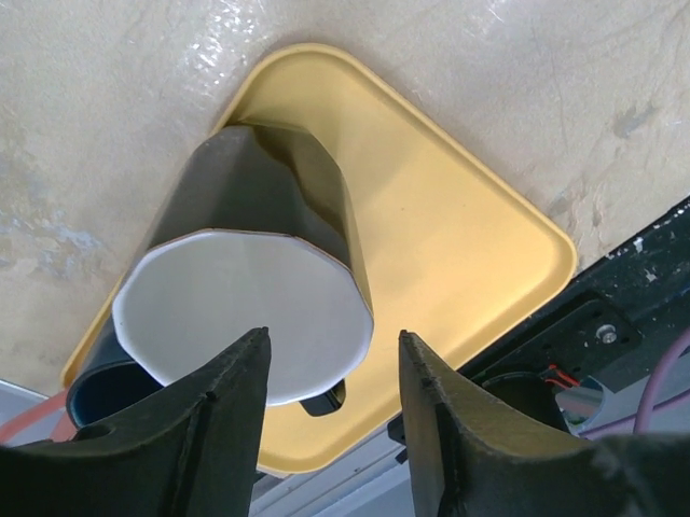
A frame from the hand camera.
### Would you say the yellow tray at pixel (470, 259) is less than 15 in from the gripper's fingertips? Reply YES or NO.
YES

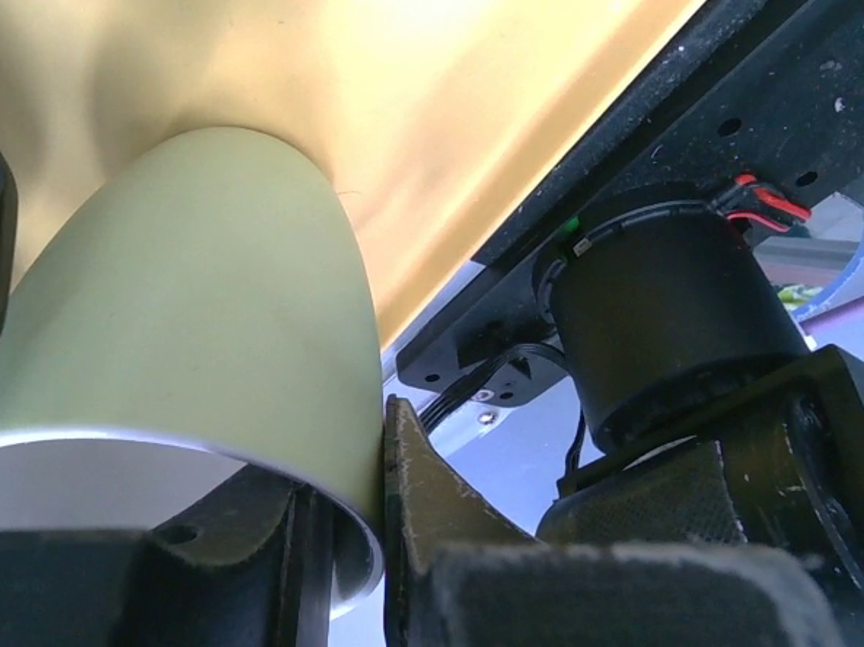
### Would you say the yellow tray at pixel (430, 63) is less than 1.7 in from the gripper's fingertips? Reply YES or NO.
NO

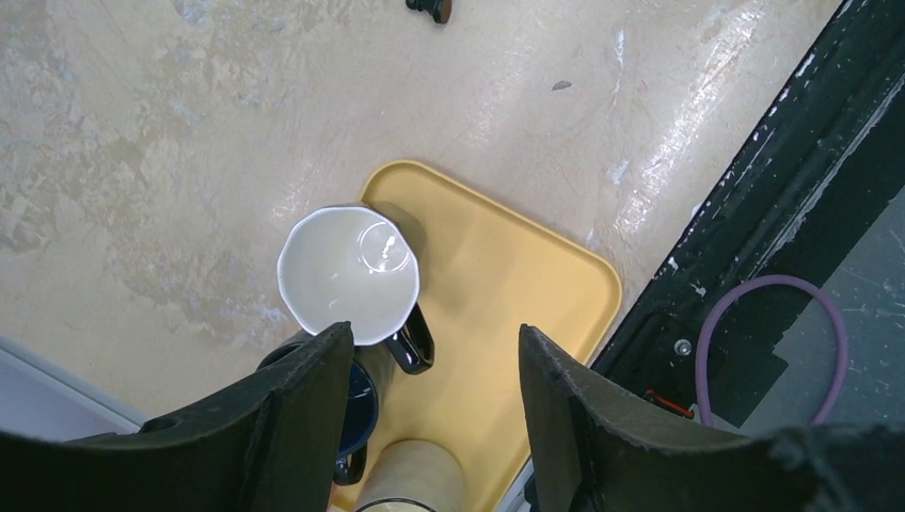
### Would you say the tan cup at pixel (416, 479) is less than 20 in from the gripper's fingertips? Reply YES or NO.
YES

